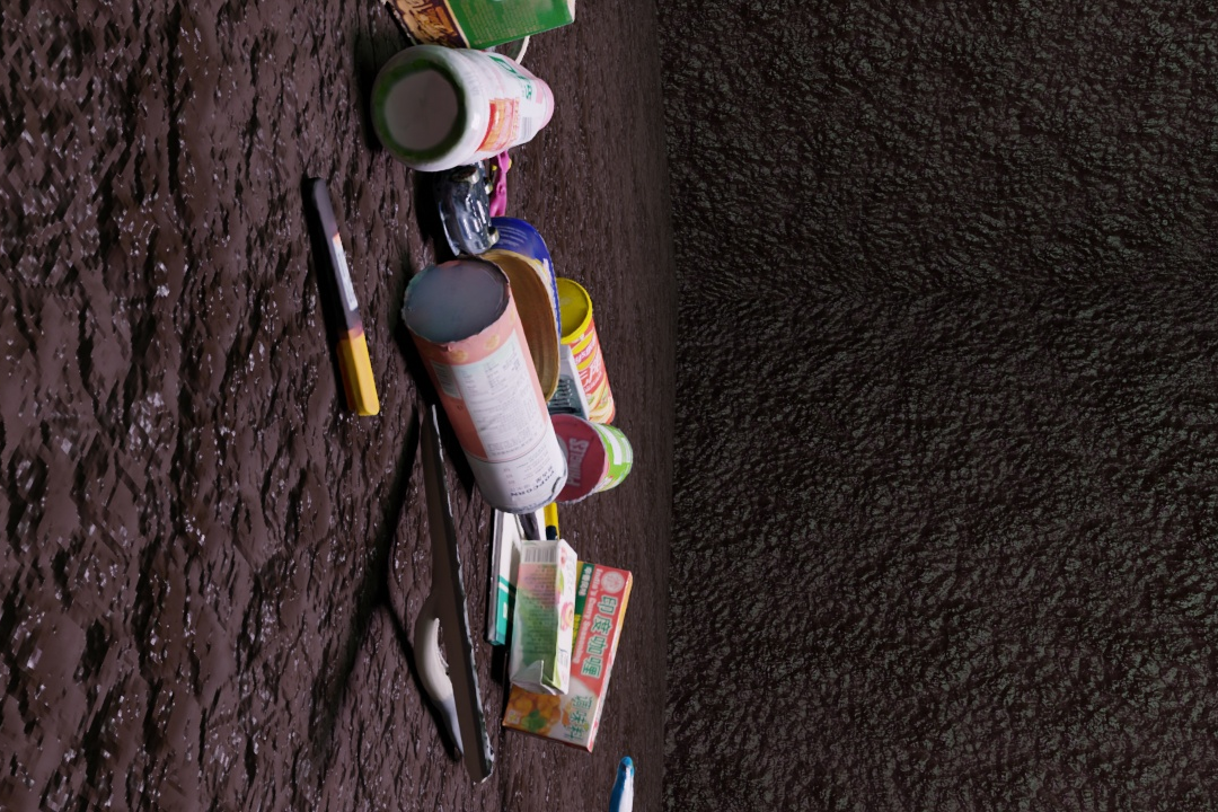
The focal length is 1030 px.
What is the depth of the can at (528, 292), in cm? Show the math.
Edge pixels: (491, 218), (559, 366)
Actual size ≈ 11.9 cm
Size in pixels = sqrt((559 - 491)^2 + (366 - 218)^2) = 163 px
Depth = focal length * actual size / size in pixels = 1030 * 11.9 / 163 = 75.2 cm
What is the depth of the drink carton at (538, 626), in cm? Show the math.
Edge pixels: (549, 540), (537, 693)
Actual size ≈ 12.9 cm
Size in pixels = sqrt((549 - 537)^2 + (693 - 540)^2) = 153 px
Depth = focal length * actual size / size in pixels = 1030 * 12.9 / 153 = 86.8 cm
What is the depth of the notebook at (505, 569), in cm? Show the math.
Edge pixels: (510, 513), (503, 646)
Actual size ≈ 12.0 cm
Size in pixels = sqrt((510 - 503)^2 + (646 - 513)^2) = 133 px
Depth = focal length * actual size / size in pixels = 1030 * 12.0 / 133 = 92.9 cm
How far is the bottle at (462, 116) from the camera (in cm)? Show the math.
Edge pixels: (370, 108), (554, 108)
Actual size ≈ 11.5 cm
Size in pixels = 554 - 370 = 184 px
Depth = focal length * actual size / size in pixels = 1030 * 11.5 / 184 = 64.4 cm
